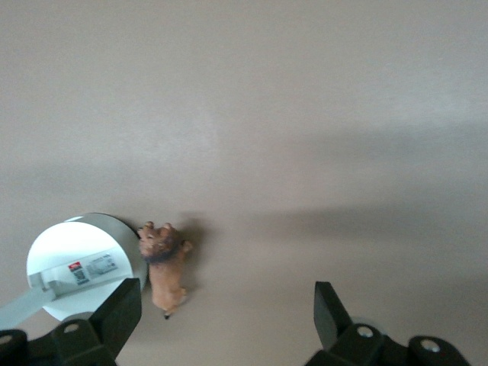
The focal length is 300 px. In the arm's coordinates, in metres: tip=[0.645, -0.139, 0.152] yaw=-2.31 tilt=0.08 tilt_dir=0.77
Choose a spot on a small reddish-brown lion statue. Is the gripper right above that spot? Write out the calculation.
Small reddish-brown lion statue: at (166, 265)
Going straight down, the gripper lands at: (248, 231)
Gap right in the image: about -0.071 m
Gap up in the image: about -0.017 m
Image right, in the arm's axes = (cos(yaw), sin(yaw)) = (cos(-2.31), sin(-2.31)) = (-0.674, -0.739)
Image up, in the arm's axes = (-sin(yaw), cos(yaw)) = (0.739, -0.674)
Move = gap right * image right + gap up * image up = -0.071 * (-0.674, -0.739) + (-0.017) * (0.739, -0.674) = (0.035, 0.064) m
Goal = tip + move = (0.645, -0.139) + (0.035, 0.064) = (0.680, -0.075) m
Distance to move = sqrt(0.035^2 + 0.064^2) = 0.073 m
Lined up (within 0.02 m)? 0.073 >= 0.02, so no
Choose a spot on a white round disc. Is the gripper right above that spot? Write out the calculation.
White round disc: at (76, 258)
Going straight down, the gripper lands at: (248, 231)
Gap right in the image: about -0.180 m
Gap up in the image: about -0.022 m
Image right, in the arm's axes = (cos(yaw), sin(yaw)) = (cos(-2.31), sin(-2.31)) = (-0.674, -0.739)
Image up, in the arm's axes = (-sin(yaw), cos(yaw)) = (0.739, -0.674)
Move = gap right * image right + gap up * image up = -0.180 * (-0.674, -0.739) + (-0.022) * (0.739, -0.674) = (0.105, 0.148) m
Goal = tip + move = (0.645, -0.139) + (0.105, 0.148) = (0.750, 0.009) m
Distance to move = sqrt(0.105^2 + 0.148^2) = 0.181 m
Lined up (within 0.02 m)? 0.181 >= 0.02, so no
